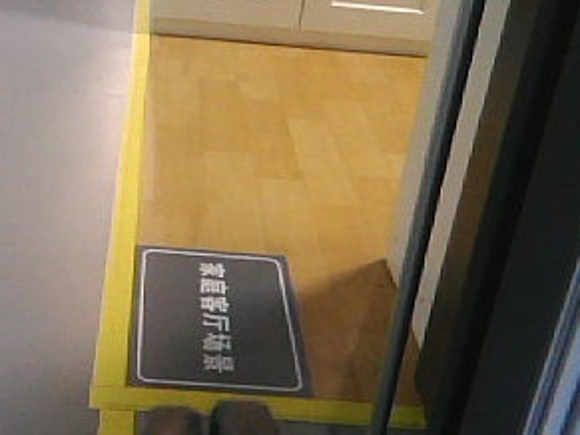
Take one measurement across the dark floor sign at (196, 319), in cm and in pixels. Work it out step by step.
Physical size ≈ 29.9 cm
Edge pixels: (135, 315), (298, 326)
Size in the image = √((298 − 135)² + (326 − 315)²) = 163 px
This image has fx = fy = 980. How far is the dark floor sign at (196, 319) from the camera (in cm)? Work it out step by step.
Distance from the camera = focal length × physical size ÷ size in the image = 980 × 29.9 ÷ 163 = 179.8 cm
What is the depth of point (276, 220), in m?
2.162
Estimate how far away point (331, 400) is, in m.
1.625
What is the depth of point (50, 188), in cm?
219.8
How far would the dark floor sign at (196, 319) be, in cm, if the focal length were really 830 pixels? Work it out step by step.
Distance from the camera = focal length × physical size ÷ size in the image = 830 × 29.9 ÷ 163 = 152.3 cm
